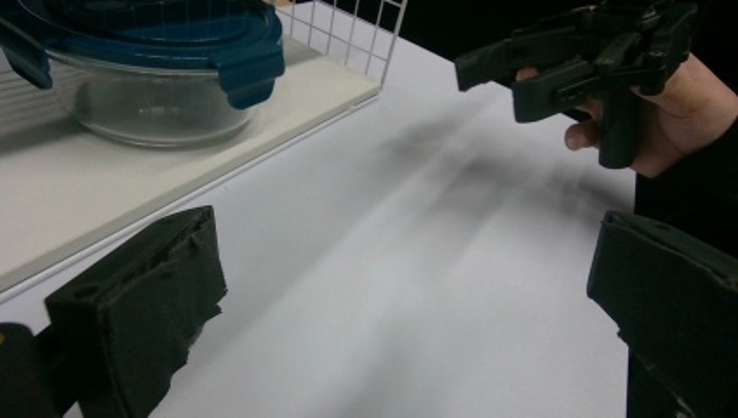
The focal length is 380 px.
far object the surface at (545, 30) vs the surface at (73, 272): the surface at (545, 30)
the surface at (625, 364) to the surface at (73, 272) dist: 12.0 in
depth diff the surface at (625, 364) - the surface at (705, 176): -1.7 in
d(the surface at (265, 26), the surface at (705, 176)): 12.7 in
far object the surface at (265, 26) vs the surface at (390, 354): the surface at (265, 26)
